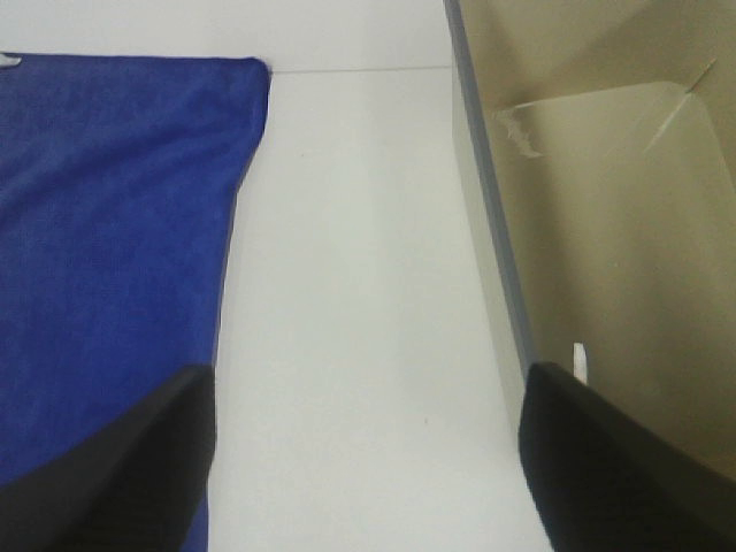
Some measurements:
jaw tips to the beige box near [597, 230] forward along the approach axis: 13.9 inches
